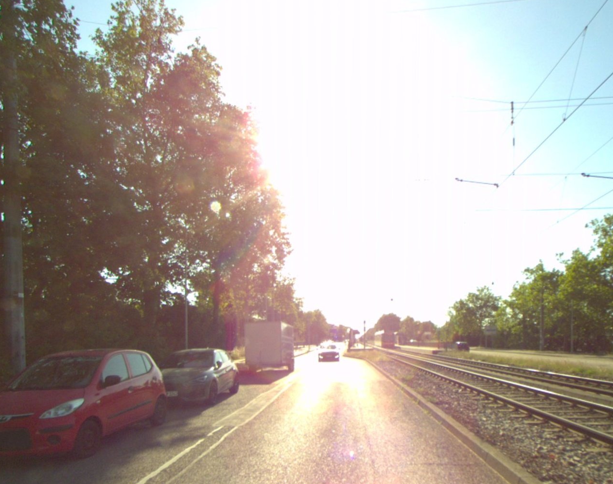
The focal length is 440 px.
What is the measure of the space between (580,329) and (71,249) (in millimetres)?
61323

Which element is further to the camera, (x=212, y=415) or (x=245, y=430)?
(x=212, y=415)

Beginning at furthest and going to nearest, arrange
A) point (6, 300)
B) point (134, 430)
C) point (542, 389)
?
1. point (6, 300)
2. point (542, 389)
3. point (134, 430)

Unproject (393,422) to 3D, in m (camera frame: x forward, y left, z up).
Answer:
(8.12, -1.74, -3.57)

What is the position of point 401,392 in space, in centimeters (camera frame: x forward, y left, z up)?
(1242, -288, -450)

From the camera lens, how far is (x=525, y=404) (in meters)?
9.77

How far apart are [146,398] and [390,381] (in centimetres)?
1031

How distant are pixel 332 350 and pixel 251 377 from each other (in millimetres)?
14555

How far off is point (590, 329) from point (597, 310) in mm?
16470

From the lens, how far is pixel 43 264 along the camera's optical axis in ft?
63.5

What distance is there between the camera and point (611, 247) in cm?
3912

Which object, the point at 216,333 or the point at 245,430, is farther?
the point at 216,333

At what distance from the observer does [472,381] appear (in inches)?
609

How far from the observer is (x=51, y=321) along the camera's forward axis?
17.8 m

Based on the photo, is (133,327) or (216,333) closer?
(133,327)

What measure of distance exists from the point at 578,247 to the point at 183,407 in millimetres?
54888

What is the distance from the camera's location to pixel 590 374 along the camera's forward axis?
15830 mm

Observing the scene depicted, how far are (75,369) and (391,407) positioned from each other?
6747 mm

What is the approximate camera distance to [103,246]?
1556 centimetres

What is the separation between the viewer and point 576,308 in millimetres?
50047

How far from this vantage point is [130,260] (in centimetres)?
1713

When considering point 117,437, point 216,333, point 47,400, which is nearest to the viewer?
point 47,400

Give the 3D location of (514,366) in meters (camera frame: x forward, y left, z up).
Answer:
(23.03, -11.81, -6.90)
